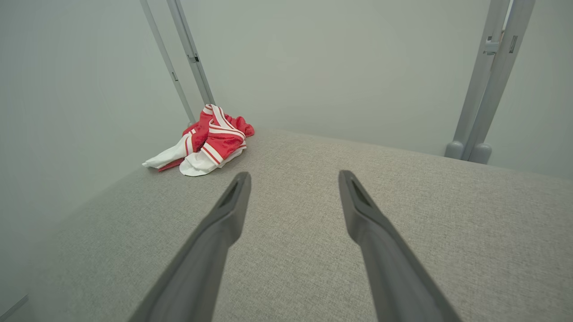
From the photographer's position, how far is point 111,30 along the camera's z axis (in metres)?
0.64

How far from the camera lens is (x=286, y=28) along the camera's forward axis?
25.35 inches

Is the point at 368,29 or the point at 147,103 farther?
the point at 147,103

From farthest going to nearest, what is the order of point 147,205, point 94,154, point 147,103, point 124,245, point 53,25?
point 147,103 → point 94,154 → point 53,25 → point 147,205 → point 124,245

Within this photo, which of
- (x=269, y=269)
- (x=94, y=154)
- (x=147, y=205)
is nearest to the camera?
(x=269, y=269)

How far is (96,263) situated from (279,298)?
25.5 centimetres

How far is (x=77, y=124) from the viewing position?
1.987 ft

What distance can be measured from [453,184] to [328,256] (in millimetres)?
196

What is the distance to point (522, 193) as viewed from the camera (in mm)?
256

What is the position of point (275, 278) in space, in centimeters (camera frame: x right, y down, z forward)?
(-1.1, 11.7, 21.5)

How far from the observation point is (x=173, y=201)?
343mm

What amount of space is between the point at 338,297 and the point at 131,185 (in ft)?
1.34

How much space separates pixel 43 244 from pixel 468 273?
56.8cm

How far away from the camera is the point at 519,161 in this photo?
503 millimetres

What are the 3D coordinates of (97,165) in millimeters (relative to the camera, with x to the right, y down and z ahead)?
(-578, 18, 663)

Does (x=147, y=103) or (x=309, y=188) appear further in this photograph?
(x=147, y=103)

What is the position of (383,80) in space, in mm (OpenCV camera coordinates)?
(258, -208, 578)

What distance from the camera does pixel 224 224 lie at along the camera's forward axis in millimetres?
80

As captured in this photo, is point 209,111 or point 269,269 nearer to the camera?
point 269,269

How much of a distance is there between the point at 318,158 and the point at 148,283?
0.28 metres

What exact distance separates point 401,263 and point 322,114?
2.281 ft

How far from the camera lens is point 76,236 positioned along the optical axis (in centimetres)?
32.8

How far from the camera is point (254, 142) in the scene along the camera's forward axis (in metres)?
0.47
